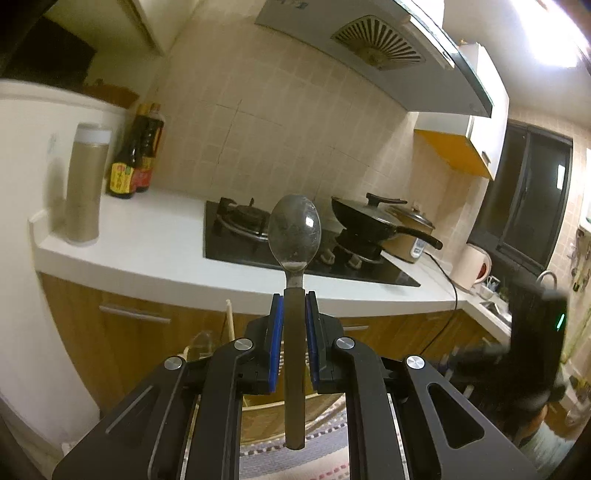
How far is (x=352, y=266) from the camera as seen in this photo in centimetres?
63.5

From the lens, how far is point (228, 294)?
0.359 meters

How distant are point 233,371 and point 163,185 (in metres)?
0.887

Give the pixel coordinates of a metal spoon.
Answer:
[294,236]

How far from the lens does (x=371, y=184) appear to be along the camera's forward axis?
1.091 metres

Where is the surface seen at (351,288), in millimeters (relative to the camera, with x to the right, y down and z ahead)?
(134, 106, 530)

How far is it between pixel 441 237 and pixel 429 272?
1.571ft

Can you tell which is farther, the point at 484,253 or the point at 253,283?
the point at 484,253

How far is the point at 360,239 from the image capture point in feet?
2.627

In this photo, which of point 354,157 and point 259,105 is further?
point 354,157

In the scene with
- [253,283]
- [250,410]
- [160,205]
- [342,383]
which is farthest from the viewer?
[160,205]

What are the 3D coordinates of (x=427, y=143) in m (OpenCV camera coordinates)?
(0.796, -0.615, 1.111)

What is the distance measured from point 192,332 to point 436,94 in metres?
1.182

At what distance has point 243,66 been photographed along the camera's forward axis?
0.656 m

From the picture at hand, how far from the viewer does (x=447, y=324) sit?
832 millimetres

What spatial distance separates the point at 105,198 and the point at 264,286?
1.707 ft

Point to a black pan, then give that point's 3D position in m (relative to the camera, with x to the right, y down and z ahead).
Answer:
[372, 220], at (0.250, -0.077, 0.707)

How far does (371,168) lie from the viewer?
1050mm

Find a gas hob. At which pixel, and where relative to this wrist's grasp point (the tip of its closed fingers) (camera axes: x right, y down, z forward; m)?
(258, 236), offset (-0.097, -0.055, 0.462)

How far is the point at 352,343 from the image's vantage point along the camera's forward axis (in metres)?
0.076
